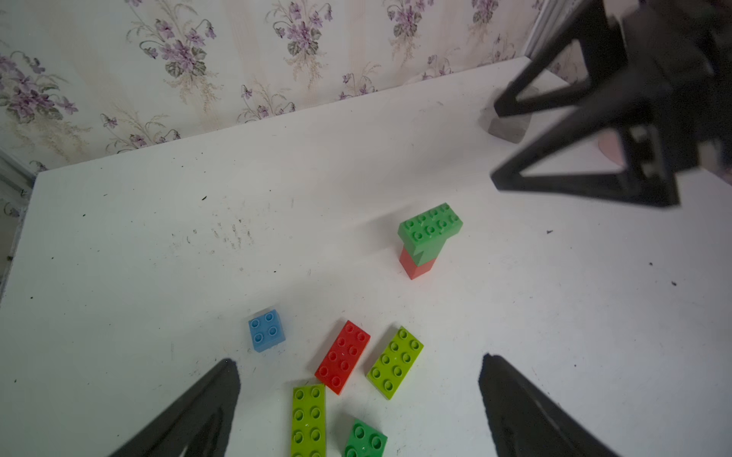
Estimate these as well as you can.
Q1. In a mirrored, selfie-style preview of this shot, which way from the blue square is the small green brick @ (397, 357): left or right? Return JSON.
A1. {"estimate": "left"}

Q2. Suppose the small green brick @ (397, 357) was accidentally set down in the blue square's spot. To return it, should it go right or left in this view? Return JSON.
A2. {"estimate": "right"}

